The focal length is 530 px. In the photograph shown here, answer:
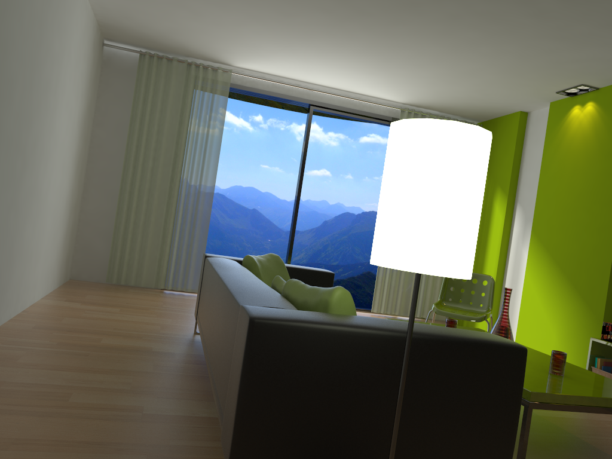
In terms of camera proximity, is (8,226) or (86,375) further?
(8,226)

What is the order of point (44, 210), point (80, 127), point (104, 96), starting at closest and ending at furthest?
1. point (44, 210)
2. point (80, 127)
3. point (104, 96)

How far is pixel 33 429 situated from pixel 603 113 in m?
5.08

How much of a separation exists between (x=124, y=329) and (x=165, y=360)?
817mm

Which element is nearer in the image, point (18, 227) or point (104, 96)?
point (18, 227)

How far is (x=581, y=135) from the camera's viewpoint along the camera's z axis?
16.8 ft

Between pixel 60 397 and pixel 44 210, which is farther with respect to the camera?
pixel 44 210

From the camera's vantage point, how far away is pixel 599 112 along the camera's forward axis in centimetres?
494

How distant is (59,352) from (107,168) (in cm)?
321

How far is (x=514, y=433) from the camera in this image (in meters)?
1.86

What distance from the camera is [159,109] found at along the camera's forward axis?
5.87 meters

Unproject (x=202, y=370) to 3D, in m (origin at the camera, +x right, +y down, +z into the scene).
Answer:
(-0.62, 0.84, 3.15)

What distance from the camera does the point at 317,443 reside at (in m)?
1.69

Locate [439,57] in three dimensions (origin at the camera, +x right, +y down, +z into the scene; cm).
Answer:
(120, -155, 478)

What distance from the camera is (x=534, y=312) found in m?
5.40

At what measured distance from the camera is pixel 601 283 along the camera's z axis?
4.62 metres

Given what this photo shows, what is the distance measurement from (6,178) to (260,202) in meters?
9.43

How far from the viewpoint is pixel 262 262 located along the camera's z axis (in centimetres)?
377

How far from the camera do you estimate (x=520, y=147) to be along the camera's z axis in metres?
6.12

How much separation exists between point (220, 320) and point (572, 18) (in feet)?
10.5

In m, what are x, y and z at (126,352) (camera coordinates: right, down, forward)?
(-1.11, 0.76, 3.28)

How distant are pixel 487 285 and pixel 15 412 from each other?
3830 millimetres

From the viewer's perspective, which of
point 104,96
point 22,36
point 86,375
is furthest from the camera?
point 104,96
